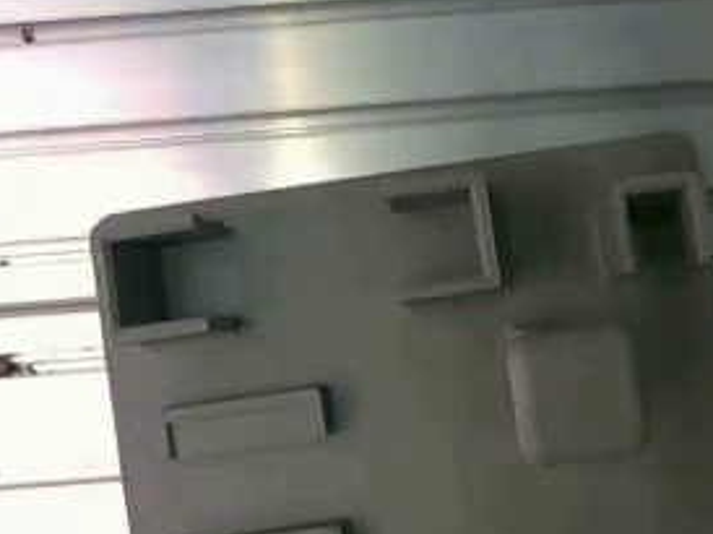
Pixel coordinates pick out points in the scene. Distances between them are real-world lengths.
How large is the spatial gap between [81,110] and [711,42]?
229mm

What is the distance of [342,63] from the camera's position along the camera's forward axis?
37.6 centimetres

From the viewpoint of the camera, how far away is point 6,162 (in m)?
0.388

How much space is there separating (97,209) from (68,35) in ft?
0.213

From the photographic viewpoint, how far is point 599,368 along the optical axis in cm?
22.2

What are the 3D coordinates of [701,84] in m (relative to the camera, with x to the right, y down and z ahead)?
(0.125, -0.066, 0.362)

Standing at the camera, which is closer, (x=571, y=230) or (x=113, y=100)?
(x=571, y=230)

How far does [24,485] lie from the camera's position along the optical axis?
1.262 feet

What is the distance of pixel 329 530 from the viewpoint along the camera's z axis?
1.156ft

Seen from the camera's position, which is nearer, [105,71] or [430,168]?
[430,168]

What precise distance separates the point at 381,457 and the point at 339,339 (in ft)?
0.142

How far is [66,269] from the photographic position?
384mm

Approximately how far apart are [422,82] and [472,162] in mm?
36

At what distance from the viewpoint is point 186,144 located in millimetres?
381

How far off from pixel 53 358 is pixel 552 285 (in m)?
0.180

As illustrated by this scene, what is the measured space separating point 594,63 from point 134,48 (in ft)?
0.546

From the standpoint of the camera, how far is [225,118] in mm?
380

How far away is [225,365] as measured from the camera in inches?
14.47

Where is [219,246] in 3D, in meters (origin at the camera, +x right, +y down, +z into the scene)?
(-0.047, -0.007, 0.371)

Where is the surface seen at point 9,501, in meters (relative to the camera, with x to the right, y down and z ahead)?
(-0.122, 0.083, 0.383)
